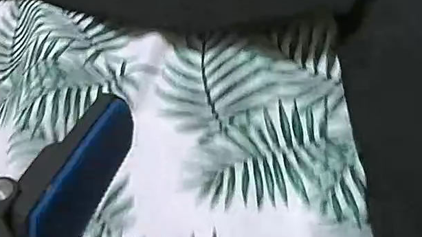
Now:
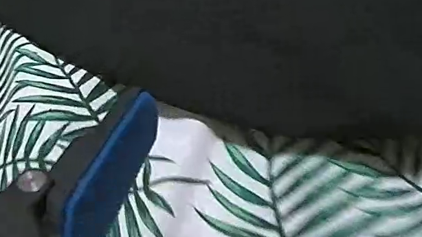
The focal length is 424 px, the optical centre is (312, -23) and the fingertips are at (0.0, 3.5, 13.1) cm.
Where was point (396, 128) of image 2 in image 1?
[287, 29]
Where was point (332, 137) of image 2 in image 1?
[244, 36]
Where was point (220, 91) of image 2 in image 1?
[172, 15]
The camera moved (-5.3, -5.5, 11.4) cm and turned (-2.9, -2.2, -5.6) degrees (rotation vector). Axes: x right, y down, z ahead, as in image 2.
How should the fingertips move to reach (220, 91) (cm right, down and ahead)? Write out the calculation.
In image 1: (172, 15)
Lens distortion: small
Corrected for the turn = (172, 15) rotated by (2.9, 2.2, 5.6) degrees = (188, -20)
Shift in y = -20 - 91 = -111 px
Pixels from centre = -20 - (-23) = 3 px
Depth = (focal length * move down - pixels from centre * move ahead) / shift = (424 * (-5.5) - 3 * 11.4) / (-111) = (-2332 - 34.2) / (-111) = -2366.2 / (-111) = 21.3 cm
Right of the camera ~ -4.8 cm
Down from the camera ~ 6.0 cm
From the fingertips = (right, down, depth) - fingertips = (-4.8, 6.0, 21.3) - (0.0, 3.5, 13.1) = (-4.8, 2.5, 8.2) cm
Between the fingers? no
